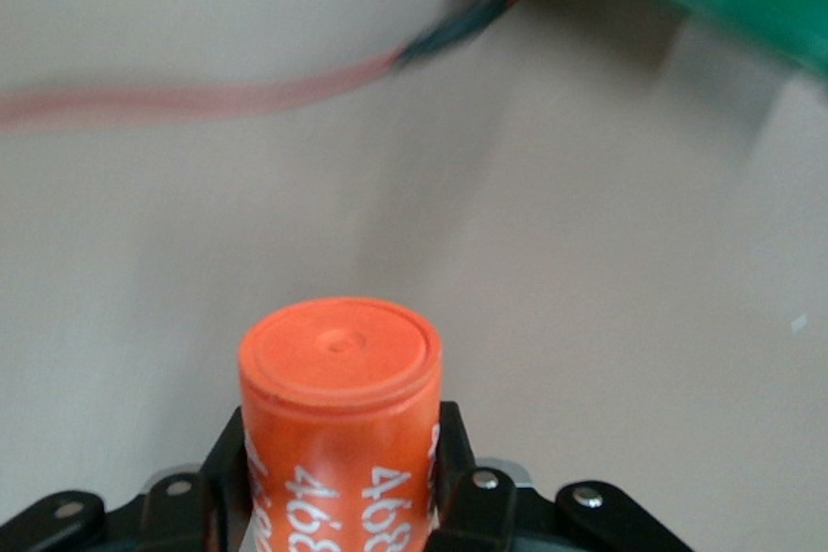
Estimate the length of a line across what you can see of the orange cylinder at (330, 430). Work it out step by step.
Physical span ≈ 4.3 cm
Edge pixels: (246, 430), (438, 430)
Span in pixels = 438 − 246 = 192 px
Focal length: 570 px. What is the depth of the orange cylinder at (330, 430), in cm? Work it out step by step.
Distance = focal length × physical span ÷ span in pixels = 570 × 4.3 ÷ 192 = 12.8 cm
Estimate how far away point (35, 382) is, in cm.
25.3
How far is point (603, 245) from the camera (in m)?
0.297
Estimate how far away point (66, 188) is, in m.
0.242
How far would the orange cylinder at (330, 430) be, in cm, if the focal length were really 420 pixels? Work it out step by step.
Distance = focal length × physical span ÷ span in pixels = 420 × 4.3 ÷ 192 = 9.4 cm
